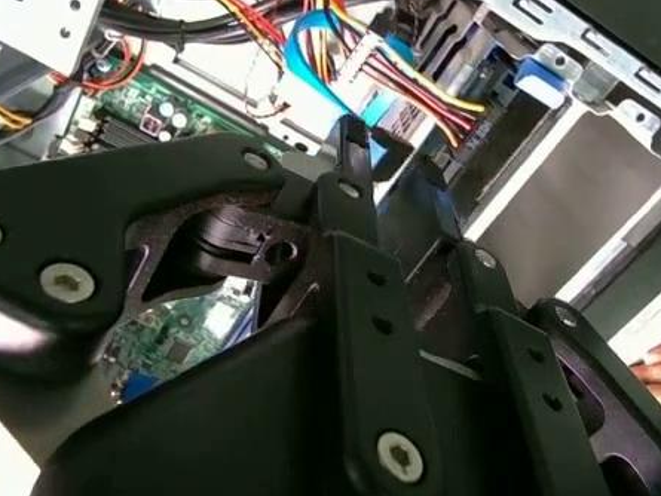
**Is the point at (305,470) more remote from the camera than the point at (430,122)?
Options: Yes | No**
No

**From where the camera is, is the point at (660,254) the more distant one compared to the point at (170,443)?
Options: Yes | No**
Yes

**what is distance of the point at (214,74) to the camera
Options: 34cm | 58cm**
34cm

**How far is the point at (2,196) from where the picture was taken?
Options: 5cm | 7cm | 12cm**
7cm

**Compute the depth of the point at (617,116) in camera coordinates.
Options: 30cm | 20cm**
20cm

**Can you estimate how far the point at (305,470) is from the point at (2,196)?
Options: 5cm | 8cm**
5cm

**How far do you reckon the point at (430,122) is from the point at (617,116)?
Options: 6cm | 11cm**
6cm

